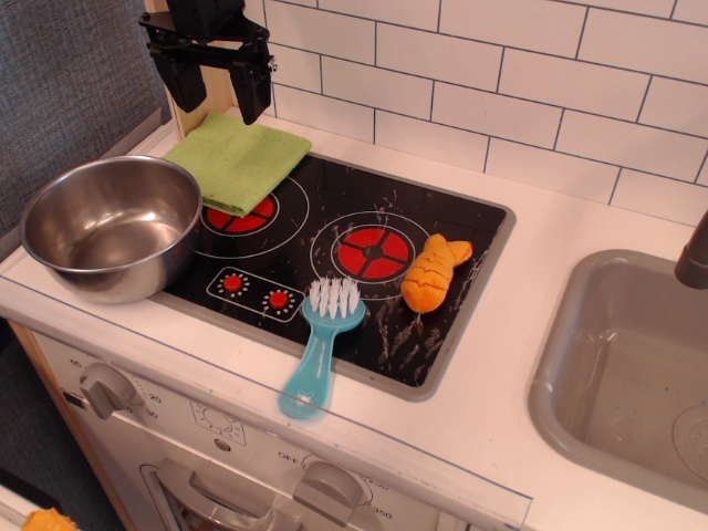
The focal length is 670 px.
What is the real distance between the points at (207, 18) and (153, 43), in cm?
6.0
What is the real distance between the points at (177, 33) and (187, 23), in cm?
1.4
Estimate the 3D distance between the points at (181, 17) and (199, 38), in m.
0.02
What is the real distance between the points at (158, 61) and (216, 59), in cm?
4.5
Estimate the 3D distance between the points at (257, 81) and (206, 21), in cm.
4.9
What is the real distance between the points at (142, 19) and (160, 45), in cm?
2.2
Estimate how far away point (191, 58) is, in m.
0.47
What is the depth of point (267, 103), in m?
0.49
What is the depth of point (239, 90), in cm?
45.7
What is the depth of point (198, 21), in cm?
43.3
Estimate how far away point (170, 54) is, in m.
0.47
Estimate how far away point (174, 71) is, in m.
0.48
